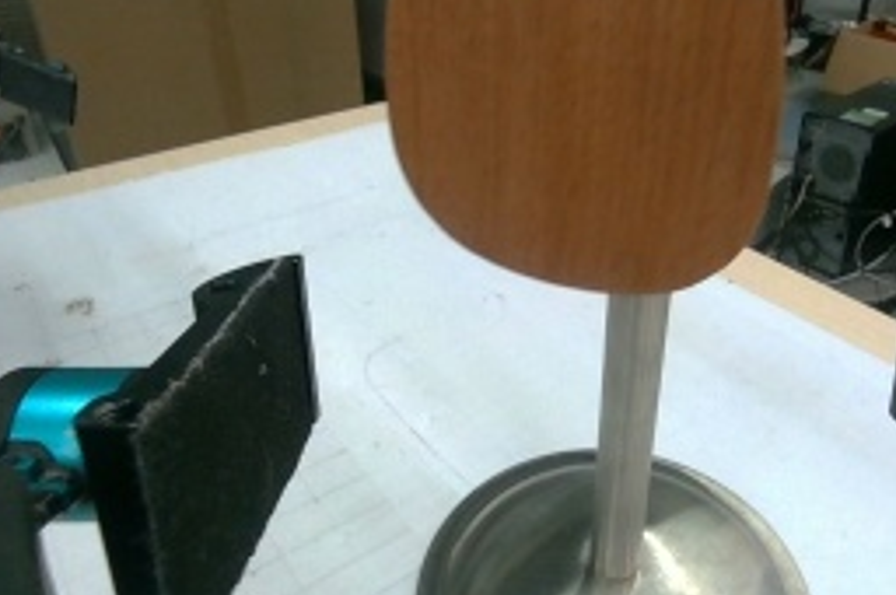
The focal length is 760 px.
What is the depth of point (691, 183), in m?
0.137
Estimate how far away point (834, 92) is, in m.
2.607
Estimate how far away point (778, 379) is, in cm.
40.2
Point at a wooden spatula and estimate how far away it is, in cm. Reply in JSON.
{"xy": [582, 36], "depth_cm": 12.9}
